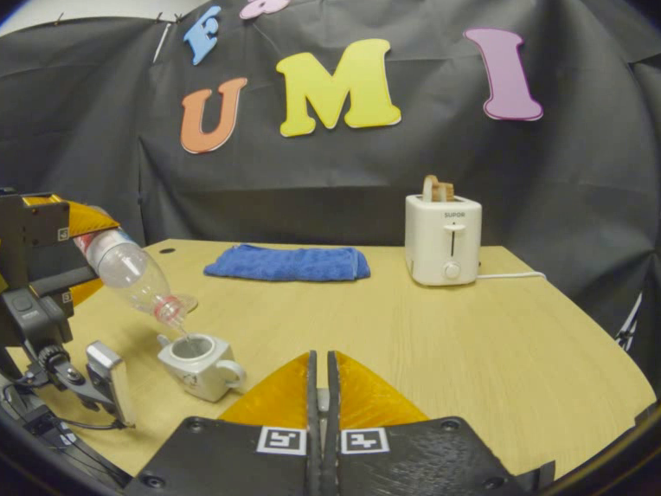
<question>Looking at this photo, is point (x=268, y=303) or point (x=291, y=223) farther from where the picture was taken?</question>
<answer>Point (x=291, y=223) is deeper.</answer>
<question>dist point (x=268, y=303) to point (x=208, y=428)?</question>
<answer>The distance is about 38.4 cm.</answer>
<question>Range to point (x=119, y=300)?</question>
<answer>The depth is 41.6 cm.</answer>
<question>how far point (x=291, y=223) from point (x=119, y=300)</question>
<answer>Close to 52.7 cm.</answer>
<question>Which of point (x=506, y=318) and point (x=451, y=142) is the camera farther from?</question>
<answer>Point (x=451, y=142) is more distant.</answer>
<question>Tell me how far into the scene point (x=208, y=428) sits, measured from the camera.</question>
<answer>Approximately 6.4 cm.</answer>
